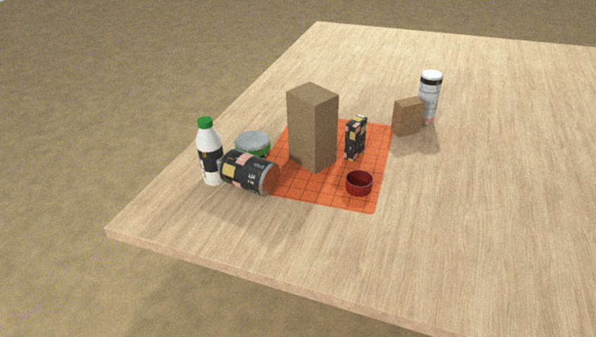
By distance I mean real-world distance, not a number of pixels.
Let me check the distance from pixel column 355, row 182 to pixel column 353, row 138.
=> 4 inches.
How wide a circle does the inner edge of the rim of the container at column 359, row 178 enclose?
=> 2 inches.
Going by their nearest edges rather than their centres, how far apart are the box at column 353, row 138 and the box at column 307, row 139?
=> 1 inch.
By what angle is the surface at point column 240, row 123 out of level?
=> 0 deg.
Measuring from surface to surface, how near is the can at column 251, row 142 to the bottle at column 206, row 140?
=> 2 inches.
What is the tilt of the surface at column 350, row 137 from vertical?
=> 0 deg.
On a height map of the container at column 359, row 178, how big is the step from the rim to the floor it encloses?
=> 1 inch.
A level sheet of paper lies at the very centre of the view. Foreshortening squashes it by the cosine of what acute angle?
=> 53 deg.
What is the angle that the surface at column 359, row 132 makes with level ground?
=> 90 deg.
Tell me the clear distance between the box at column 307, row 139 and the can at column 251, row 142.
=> 2 inches.
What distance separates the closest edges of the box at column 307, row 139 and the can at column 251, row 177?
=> 3 inches.
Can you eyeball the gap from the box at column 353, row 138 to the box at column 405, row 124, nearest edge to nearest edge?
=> 4 inches.
